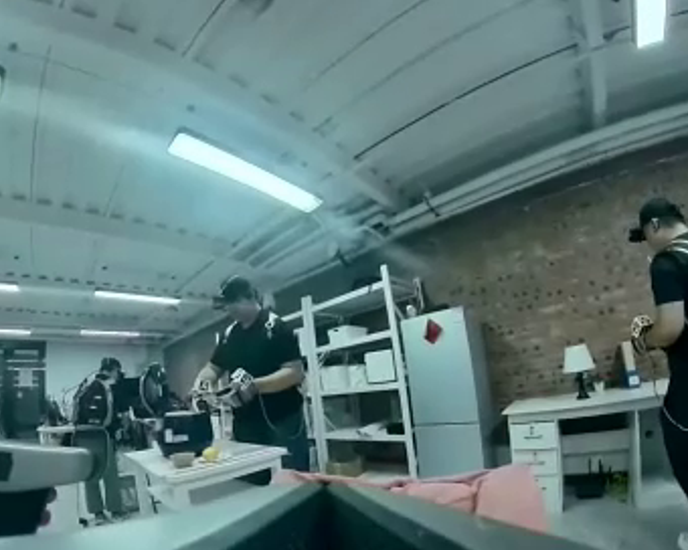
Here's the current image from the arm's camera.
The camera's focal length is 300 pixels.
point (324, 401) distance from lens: 298 centimeters.
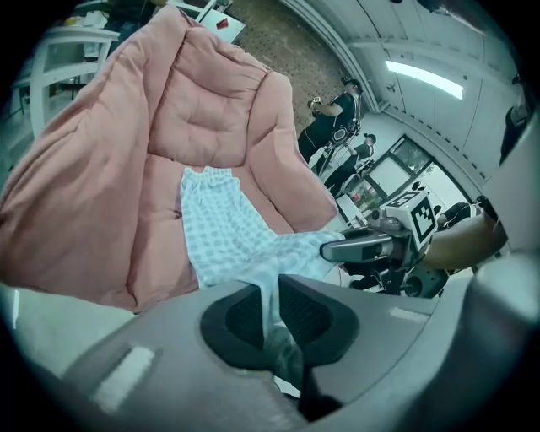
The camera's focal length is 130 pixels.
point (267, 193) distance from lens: 44 centimeters.
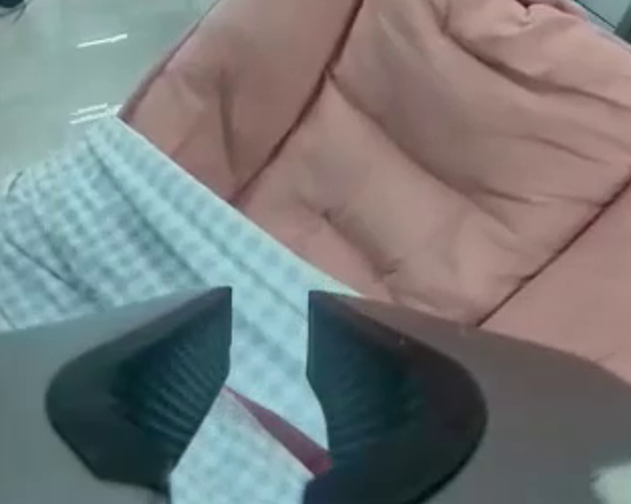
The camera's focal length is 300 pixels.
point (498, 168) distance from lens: 29 centimeters.
